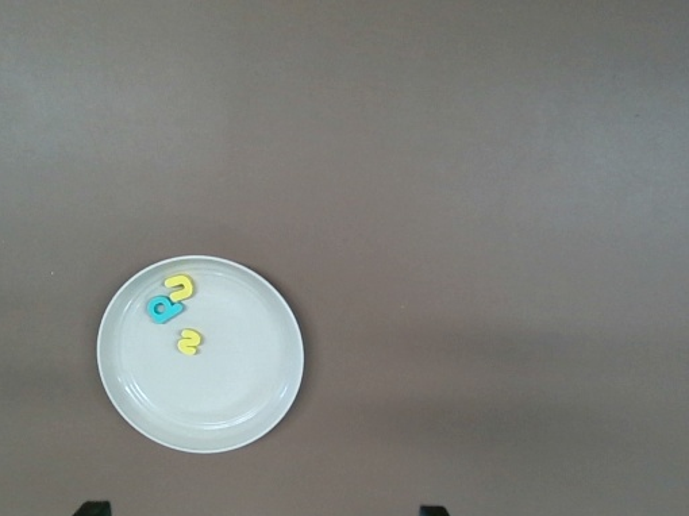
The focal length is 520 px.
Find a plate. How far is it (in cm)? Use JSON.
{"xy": [212, 395], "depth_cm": 53.3}
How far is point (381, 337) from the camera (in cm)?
52.5
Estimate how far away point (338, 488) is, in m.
0.56
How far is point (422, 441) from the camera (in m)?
0.55
